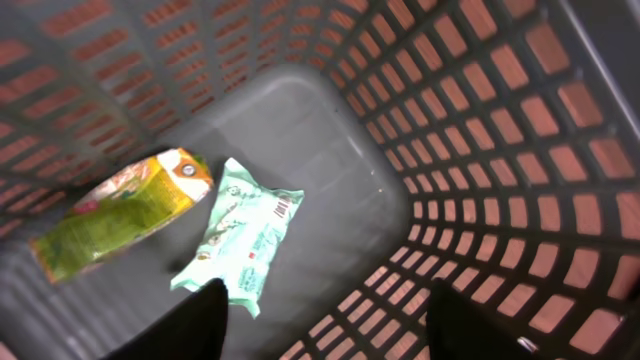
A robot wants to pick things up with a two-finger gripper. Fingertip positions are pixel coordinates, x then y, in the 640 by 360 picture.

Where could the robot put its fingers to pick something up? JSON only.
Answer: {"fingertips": [[191, 242], [277, 262]]}

